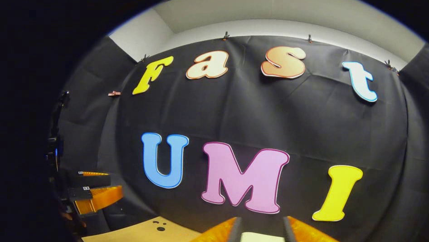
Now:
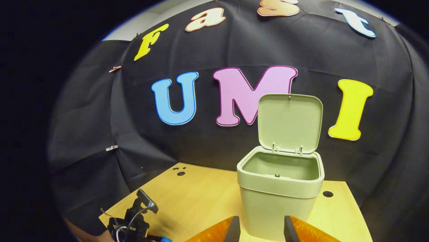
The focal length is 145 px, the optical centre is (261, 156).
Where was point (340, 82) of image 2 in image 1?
[331, 169]
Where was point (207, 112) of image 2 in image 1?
[194, 184]
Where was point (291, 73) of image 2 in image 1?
[283, 159]
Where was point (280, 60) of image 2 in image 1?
[274, 141]
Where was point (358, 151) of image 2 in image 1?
[341, 226]
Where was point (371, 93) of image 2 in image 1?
[360, 176]
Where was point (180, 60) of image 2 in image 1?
[174, 115]
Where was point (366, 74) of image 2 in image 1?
[359, 155]
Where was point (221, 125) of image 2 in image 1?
[205, 200]
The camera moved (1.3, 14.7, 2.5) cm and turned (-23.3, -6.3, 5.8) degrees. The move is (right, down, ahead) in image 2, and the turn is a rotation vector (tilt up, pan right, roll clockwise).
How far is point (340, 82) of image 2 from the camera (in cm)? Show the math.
Same point in image 1: (331, 169)
Lens distortion: too large to triangulate
Depth by eye ≈ 43.1 cm
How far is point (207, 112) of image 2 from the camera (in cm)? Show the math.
Same point in image 1: (194, 184)
Lens distortion: too large to triangulate
Depth by eye ≈ 62.2 cm
